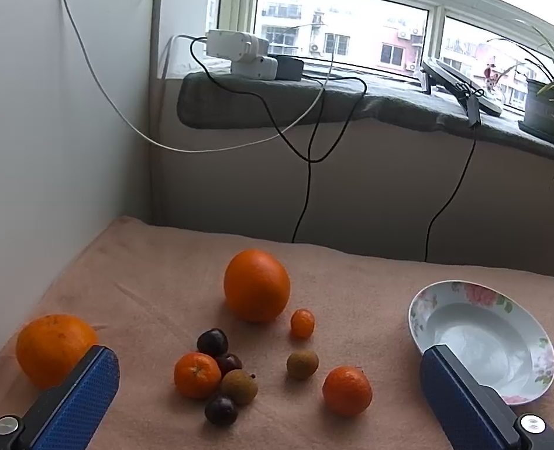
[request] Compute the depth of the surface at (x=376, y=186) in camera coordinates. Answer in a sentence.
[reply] That's 0.572 m.
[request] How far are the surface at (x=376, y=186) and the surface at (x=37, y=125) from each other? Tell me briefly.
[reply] 0.489 m or so.
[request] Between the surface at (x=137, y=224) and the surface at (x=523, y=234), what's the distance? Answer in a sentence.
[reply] The distance is about 0.698 m.
